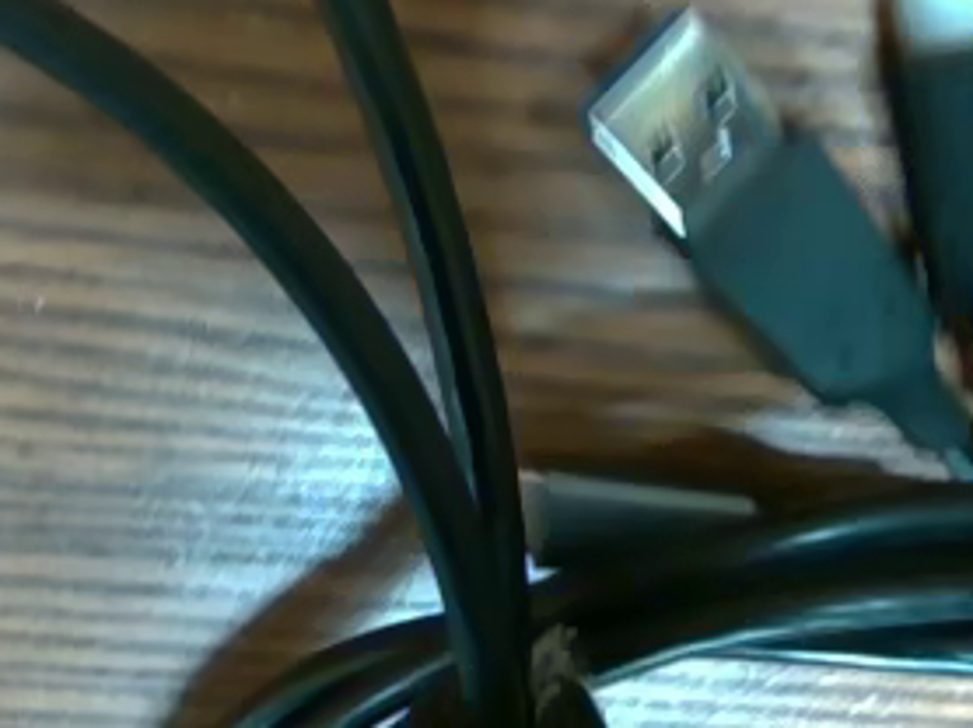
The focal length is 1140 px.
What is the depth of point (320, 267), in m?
0.097
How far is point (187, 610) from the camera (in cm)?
11.9
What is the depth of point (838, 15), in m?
0.094
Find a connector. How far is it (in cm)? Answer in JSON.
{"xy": [743, 187], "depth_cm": 9.4}
